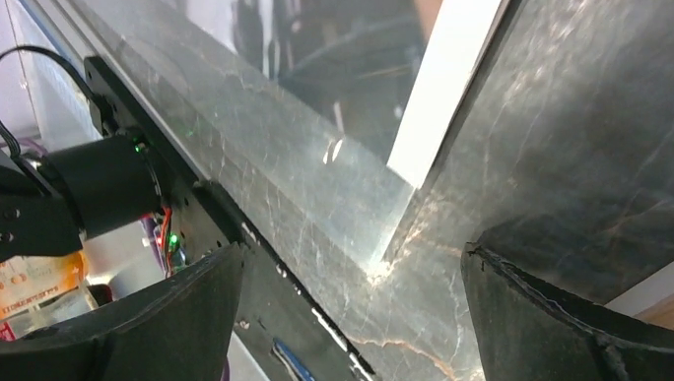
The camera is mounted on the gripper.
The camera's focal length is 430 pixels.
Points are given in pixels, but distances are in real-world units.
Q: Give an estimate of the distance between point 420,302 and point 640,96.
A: ~11 centimeters
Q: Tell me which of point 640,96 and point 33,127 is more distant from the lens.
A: point 33,127
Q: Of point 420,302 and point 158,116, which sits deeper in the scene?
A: point 158,116
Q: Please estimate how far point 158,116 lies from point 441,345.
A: ~24 centimeters
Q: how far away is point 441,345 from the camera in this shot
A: ~18 centimeters
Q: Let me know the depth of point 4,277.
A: ~61 centimeters
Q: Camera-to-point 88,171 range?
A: ~28 centimeters
